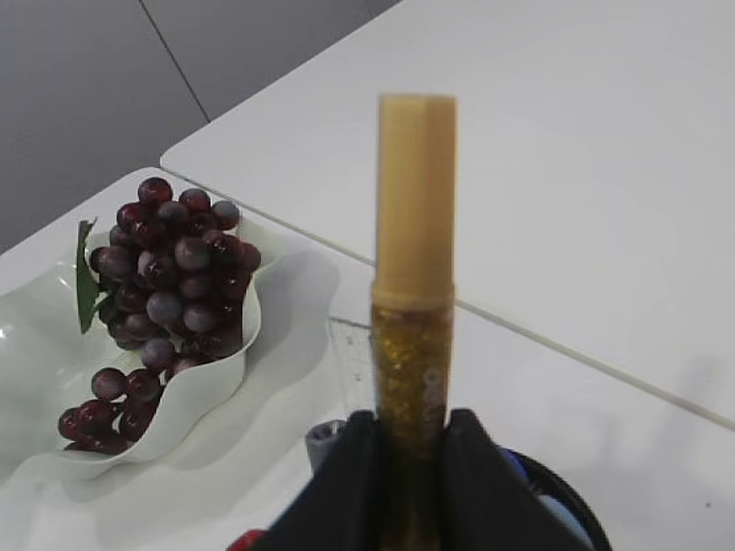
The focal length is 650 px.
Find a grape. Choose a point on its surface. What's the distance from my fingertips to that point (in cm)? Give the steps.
Where the fingertips would meet: at (408, 429), depth ≈ 12.1 cm
Grape: at (107, 383), depth ≈ 36.2 cm
Forward = object depth − fingertip depth = 36.2 − 12.1 = 24.1 cm
Right of the fingertips ≈ -16.9 cm
Down from the fingertips ≈ 2.5 cm
Total distance = √(forward² + right² + down²) = √(24.1² + (-16.9)² + 2.5²) = 29.5 cm
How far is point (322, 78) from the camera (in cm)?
74.9
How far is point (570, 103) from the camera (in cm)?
52.4
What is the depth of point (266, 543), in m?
0.077
